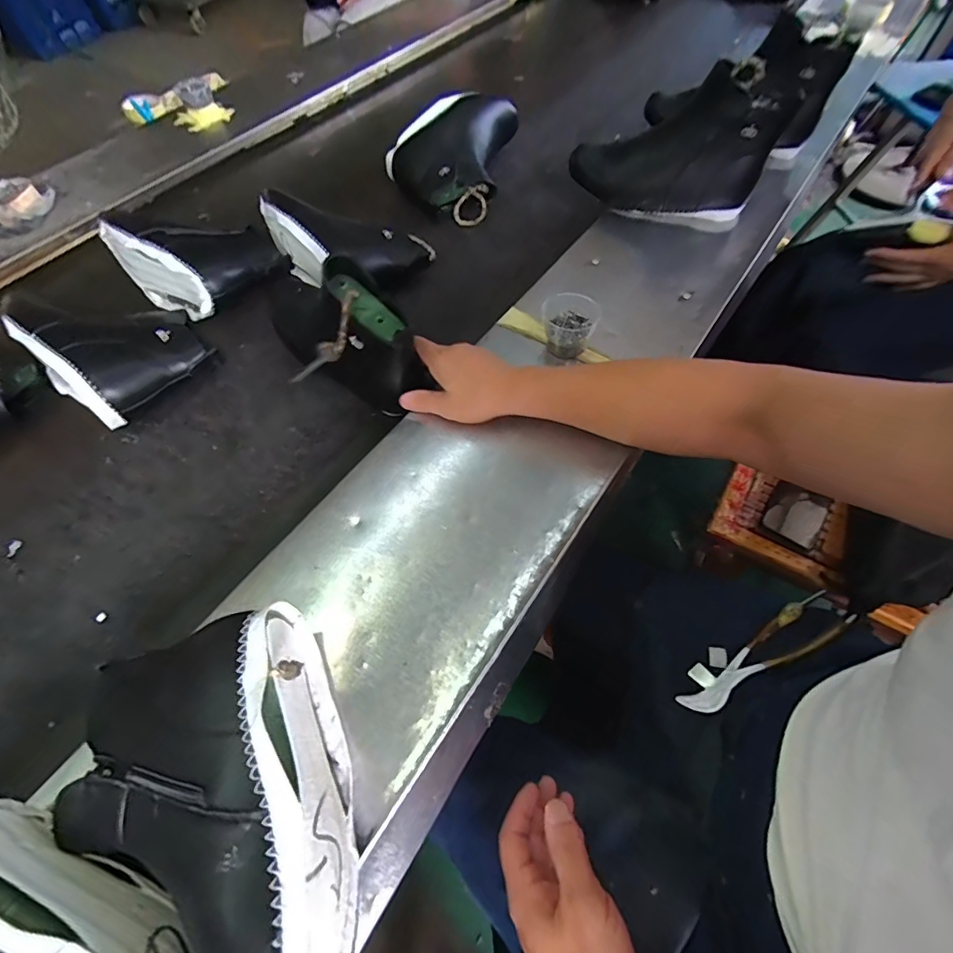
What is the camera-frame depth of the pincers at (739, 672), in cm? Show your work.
Opposite edges: (691, 710), (847, 612)
True size across the view ≈ 19.4 cm
Size in the image = √((847 − 691)² + (710 − 612)²) = 184 px
Focal length ≈ 470 px
Distance = focal length × true size / size in the image = 470 × 19.4 / 184 = 49.6 cm
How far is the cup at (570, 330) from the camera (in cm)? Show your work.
Opposite edges: (570, 292), (570, 360)
True size across the view ≈ 8.0 cm
Size in the image = 360 − 292 = 68 px
Distance = focal length × true size / size in the image = 470 × 8.0 / 68 = 55.3 cm
